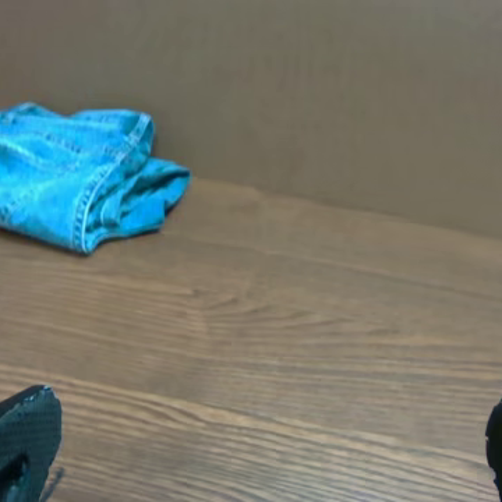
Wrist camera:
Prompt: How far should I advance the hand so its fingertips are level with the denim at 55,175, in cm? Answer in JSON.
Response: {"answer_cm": 37}

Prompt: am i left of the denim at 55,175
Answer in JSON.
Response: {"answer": false}

